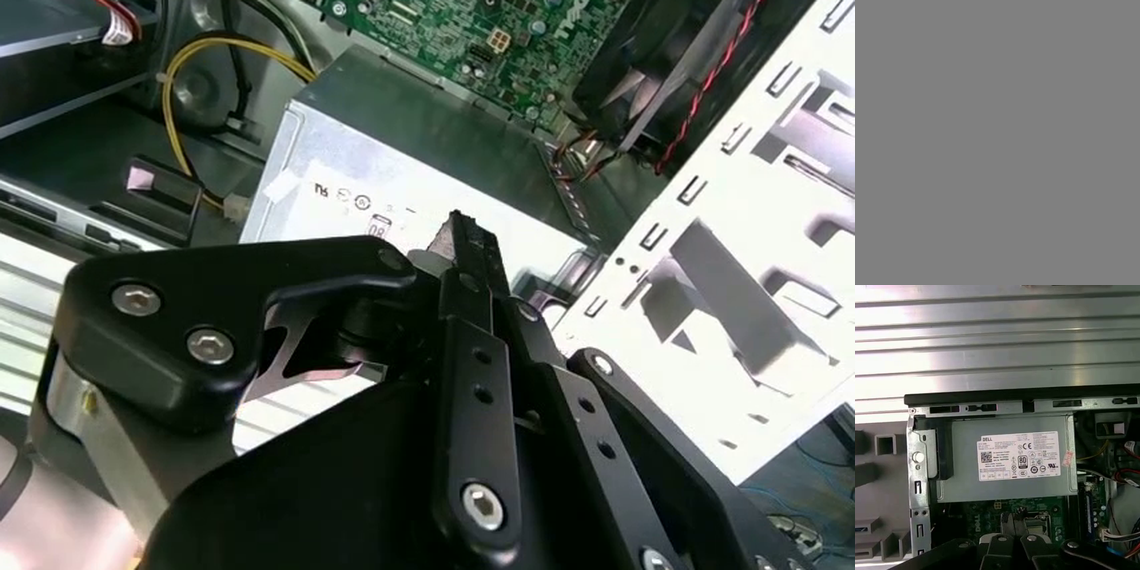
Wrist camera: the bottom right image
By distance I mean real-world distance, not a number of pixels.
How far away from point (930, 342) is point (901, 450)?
0.179m

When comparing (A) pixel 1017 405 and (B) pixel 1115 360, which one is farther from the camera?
(B) pixel 1115 360

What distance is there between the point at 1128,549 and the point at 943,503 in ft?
0.912

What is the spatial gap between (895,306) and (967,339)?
131mm

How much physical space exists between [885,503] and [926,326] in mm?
292

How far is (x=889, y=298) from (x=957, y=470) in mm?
333

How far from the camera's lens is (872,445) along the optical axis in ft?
1.214

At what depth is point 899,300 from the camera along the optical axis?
1.270ft

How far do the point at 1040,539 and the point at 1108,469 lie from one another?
306 millimetres

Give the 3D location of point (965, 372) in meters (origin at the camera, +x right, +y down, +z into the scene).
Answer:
(-0.053, -0.089, 0.384)

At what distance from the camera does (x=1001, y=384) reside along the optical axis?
385 millimetres

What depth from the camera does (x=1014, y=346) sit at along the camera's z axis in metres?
0.388

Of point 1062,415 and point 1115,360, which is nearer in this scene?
point 1062,415

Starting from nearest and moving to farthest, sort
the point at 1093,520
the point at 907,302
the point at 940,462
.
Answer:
1. the point at 940,462
2. the point at 1093,520
3. the point at 907,302

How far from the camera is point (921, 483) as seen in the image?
20.7 centimetres

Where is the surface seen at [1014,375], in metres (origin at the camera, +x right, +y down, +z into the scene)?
(0.027, -0.084, 0.386)

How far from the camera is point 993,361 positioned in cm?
38.6

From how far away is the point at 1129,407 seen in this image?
0.218 metres

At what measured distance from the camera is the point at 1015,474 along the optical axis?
222 millimetres

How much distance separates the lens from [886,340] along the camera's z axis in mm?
383

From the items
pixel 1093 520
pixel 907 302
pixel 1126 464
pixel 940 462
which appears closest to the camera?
pixel 940 462

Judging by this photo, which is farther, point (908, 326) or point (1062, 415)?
point (908, 326)

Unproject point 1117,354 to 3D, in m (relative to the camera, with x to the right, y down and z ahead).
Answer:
(0.200, -0.122, 0.390)
